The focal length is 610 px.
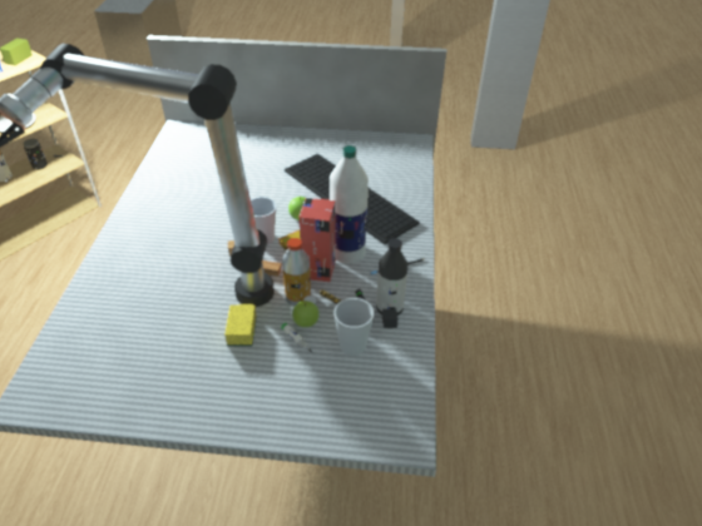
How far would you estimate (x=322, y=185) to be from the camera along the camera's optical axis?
5.676 ft

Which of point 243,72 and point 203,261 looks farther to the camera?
point 243,72

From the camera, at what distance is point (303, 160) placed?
71.66 inches

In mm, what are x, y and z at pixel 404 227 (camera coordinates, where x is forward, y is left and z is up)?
(1607, -140, 95)

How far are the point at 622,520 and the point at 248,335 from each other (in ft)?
4.589

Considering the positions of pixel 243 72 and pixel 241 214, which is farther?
pixel 243 72

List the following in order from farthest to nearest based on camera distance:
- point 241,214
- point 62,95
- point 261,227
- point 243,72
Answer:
1. point 62,95
2. point 243,72
3. point 261,227
4. point 241,214

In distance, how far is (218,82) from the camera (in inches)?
41.22

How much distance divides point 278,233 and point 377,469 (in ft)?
2.284

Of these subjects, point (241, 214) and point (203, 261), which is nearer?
point (241, 214)

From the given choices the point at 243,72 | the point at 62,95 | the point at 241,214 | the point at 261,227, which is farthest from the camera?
the point at 62,95

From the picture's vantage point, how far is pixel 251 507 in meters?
1.929

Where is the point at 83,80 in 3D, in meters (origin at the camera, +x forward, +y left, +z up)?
(1.252, 0.562, 0.382)

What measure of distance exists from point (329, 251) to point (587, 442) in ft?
4.258

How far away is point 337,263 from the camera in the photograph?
152.3 cm

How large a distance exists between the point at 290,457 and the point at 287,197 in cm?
79.7

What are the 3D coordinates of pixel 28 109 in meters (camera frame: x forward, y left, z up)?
(1.242, 0.673, 0.320)

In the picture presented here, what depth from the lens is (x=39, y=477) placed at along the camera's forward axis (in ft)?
6.516

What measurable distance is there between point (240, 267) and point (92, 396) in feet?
1.317

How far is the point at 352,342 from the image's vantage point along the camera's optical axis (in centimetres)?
127.4

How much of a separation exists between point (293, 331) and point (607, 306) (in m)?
1.732

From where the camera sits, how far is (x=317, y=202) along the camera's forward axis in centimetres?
138.6

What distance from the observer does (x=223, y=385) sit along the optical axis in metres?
1.254
